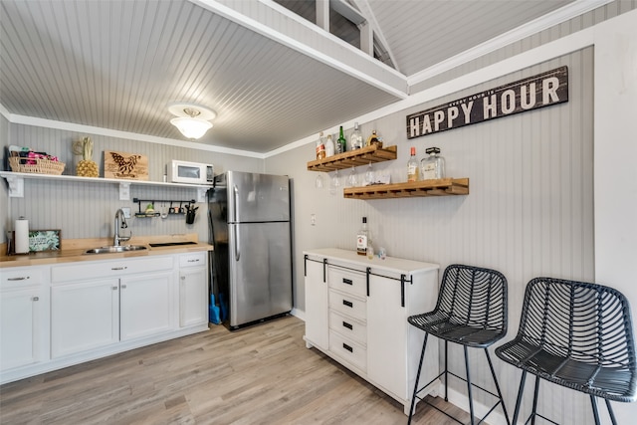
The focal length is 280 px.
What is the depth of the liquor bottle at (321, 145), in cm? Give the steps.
Edge pixels: (319, 132), (321, 159)
Real size ~ 27.2 cm
Size in the image = sqrt((321 - 319)**2 + (159 - 132)**2) = 27 px
Distance = focal length * real size / size in the image = 280 * 27.2 / 27 = 282.1 cm
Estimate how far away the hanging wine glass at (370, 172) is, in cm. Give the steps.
Edge pixels: (369, 163), (369, 185)
Real size ~ 19.8 cm
Size in the image = 185 - 163 = 22 px
Distance = focal length * real size / size in the image = 280 * 19.8 / 22 = 252.0 cm
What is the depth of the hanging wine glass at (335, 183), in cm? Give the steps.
Edge pixels: (334, 170), (334, 194)
Real size ~ 26.2 cm
Size in the image = 194 - 170 = 24 px
Distance = focal length * real size / size in the image = 280 * 26.2 / 24 = 305.7 cm
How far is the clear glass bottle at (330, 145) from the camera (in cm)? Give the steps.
Edge pixels: (329, 134), (330, 156)
Real size ~ 22.4 cm
Size in the image = sqrt((330 - 329)**2 + (156 - 134)**2) = 22 px
Distance = focal length * real size / size in the image = 280 * 22.4 / 22 = 285.1 cm
